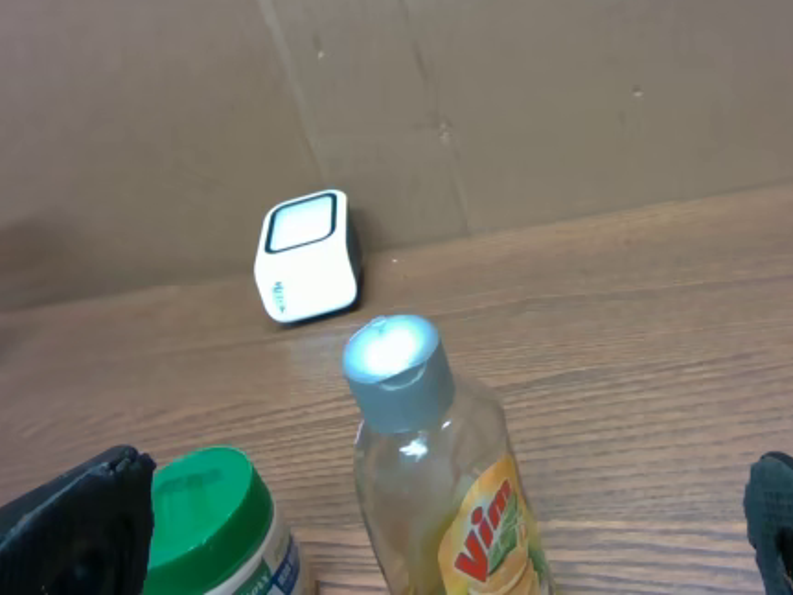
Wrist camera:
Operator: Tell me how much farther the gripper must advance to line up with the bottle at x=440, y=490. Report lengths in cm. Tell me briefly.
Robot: 6.7 cm along the approach axis.
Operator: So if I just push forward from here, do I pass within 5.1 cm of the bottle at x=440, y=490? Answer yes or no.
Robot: No
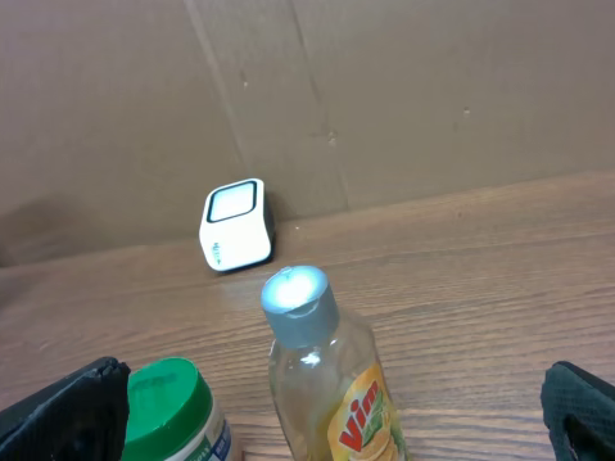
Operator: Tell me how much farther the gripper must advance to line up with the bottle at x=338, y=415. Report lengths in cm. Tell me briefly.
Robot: 6.5 cm along the approach axis.
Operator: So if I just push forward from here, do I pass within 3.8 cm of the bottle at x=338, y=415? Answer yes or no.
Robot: No
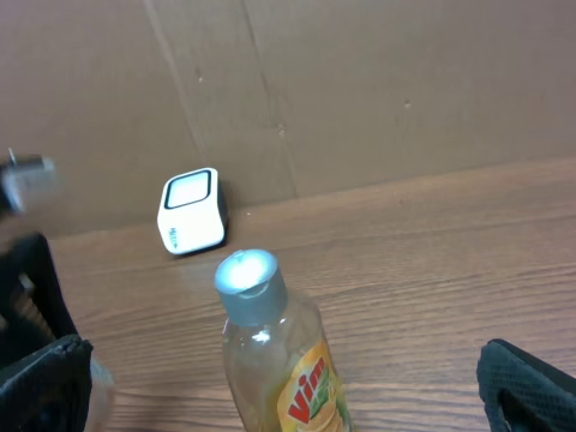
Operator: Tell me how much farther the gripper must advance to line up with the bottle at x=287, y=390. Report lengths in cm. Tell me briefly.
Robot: 6.5 cm along the approach axis.
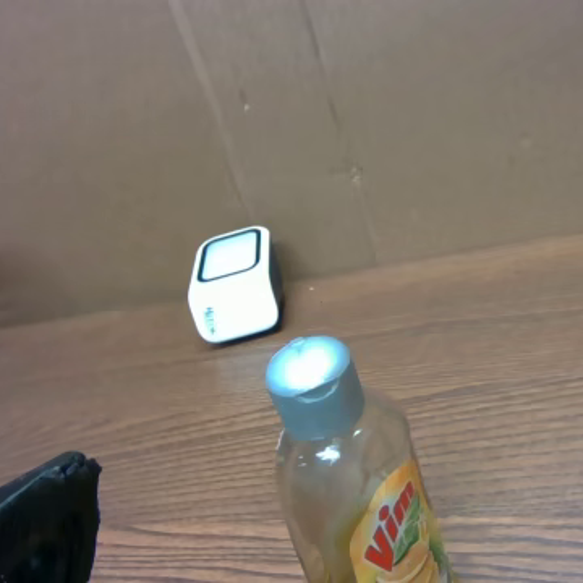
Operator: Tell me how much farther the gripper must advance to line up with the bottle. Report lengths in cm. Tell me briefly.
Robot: 6.7 cm along the approach axis.
